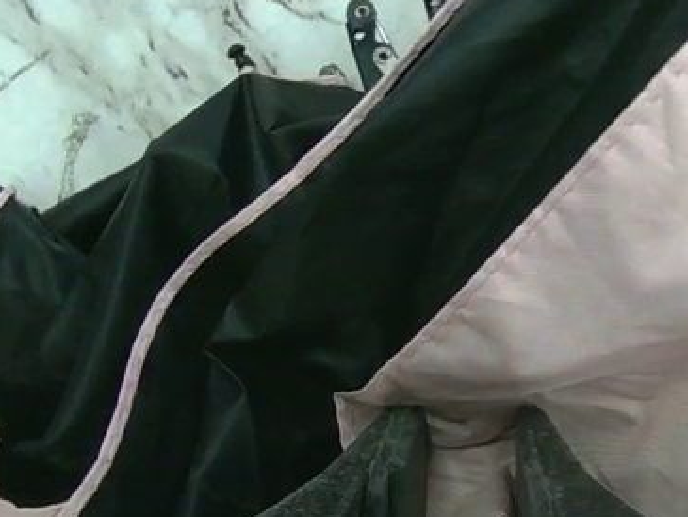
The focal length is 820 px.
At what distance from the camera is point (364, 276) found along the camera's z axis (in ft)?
0.391

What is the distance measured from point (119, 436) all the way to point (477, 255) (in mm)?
56

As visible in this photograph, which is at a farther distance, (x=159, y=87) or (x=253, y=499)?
(x=159, y=87)

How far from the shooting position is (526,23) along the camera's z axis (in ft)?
0.347

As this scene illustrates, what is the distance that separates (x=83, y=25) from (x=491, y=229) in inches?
4.50

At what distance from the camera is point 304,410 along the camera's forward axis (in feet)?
0.417

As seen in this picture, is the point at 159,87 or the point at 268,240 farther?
the point at 159,87

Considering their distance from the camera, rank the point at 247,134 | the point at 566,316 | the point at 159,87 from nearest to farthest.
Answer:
the point at 566,316
the point at 247,134
the point at 159,87

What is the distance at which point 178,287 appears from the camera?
123 millimetres

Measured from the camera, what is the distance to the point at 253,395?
125 millimetres

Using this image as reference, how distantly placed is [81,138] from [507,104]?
0.108 m

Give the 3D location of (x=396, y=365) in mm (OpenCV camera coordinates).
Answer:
(8, 15, 119)

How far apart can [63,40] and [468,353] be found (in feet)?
0.399

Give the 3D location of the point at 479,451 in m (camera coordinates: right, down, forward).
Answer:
(0.022, 0.032, 0.132)

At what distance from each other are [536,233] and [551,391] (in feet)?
0.087

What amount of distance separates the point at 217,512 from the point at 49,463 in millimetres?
29

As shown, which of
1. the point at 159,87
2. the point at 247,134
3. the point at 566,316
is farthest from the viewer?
the point at 159,87

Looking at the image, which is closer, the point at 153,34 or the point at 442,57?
the point at 442,57

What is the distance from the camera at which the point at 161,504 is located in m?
0.124

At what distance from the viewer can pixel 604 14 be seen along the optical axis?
0.346 ft

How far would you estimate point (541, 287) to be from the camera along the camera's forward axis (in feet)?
0.348

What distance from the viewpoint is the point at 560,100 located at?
4.28 inches

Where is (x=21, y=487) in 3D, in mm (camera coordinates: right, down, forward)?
(-52, 38, 142)
